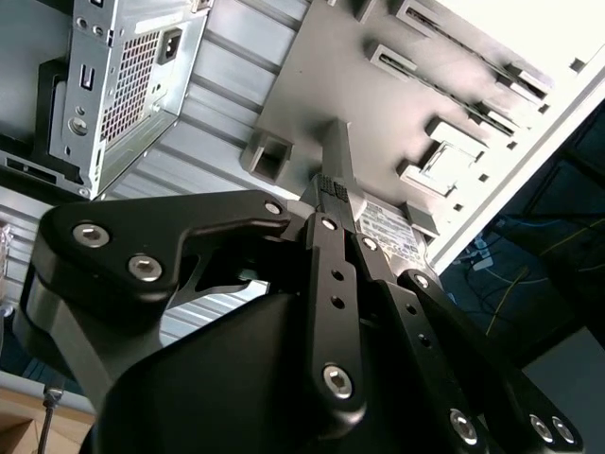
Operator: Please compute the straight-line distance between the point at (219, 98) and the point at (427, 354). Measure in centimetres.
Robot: 32.0 centimetres.
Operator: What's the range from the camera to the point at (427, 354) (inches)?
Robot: 3.2 inches.
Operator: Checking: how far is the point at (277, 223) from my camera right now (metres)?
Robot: 0.113 metres.
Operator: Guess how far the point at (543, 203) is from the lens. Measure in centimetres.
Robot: 125.5 centimetres.
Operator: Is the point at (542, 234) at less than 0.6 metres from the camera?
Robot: No.
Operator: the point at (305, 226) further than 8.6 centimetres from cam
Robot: Yes.
